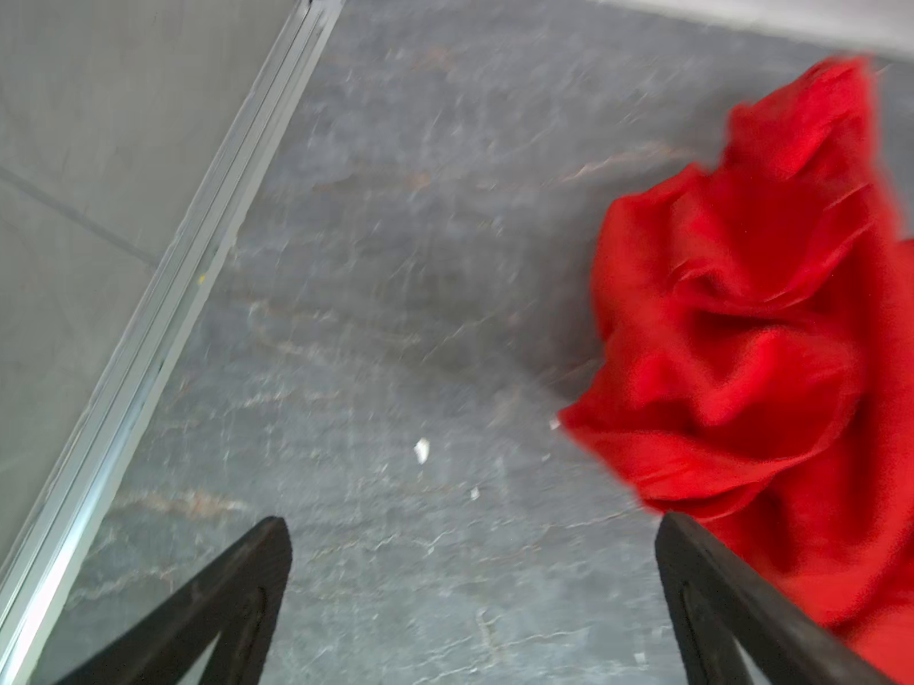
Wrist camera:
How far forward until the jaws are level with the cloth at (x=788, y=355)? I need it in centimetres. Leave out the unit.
5.1
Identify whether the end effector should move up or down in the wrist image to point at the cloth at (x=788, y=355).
up
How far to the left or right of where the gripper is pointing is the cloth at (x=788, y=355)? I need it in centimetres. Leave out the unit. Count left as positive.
-11.0
